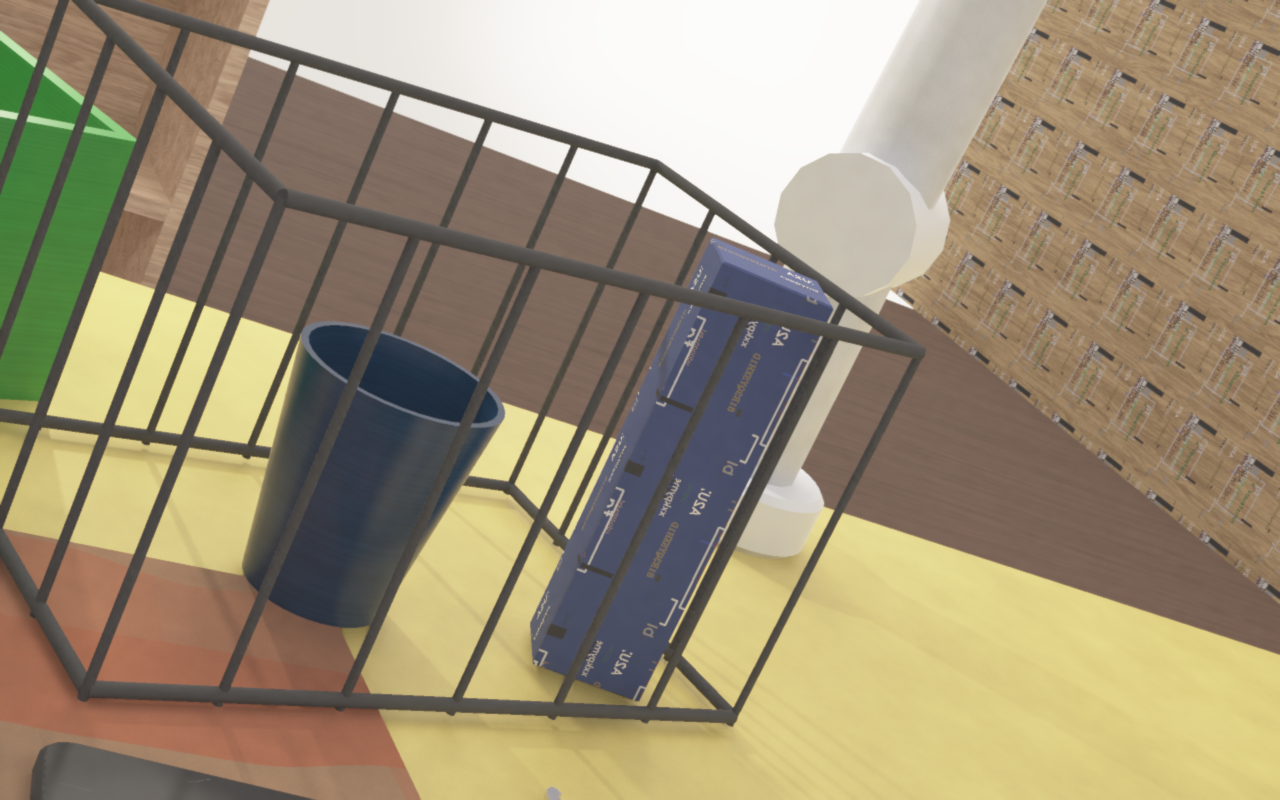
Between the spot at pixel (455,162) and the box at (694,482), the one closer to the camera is the box at (694,482).
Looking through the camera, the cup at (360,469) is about 0.7 m away.
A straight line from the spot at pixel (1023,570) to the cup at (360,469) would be 3.2 m long.
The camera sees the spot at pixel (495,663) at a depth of 0.8 m.
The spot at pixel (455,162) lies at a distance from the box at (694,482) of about 4.3 m.
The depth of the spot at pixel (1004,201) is 5.7 m.
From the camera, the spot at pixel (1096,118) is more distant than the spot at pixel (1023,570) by 1.6 m.
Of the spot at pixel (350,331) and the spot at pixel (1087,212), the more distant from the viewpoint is the spot at pixel (1087,212).
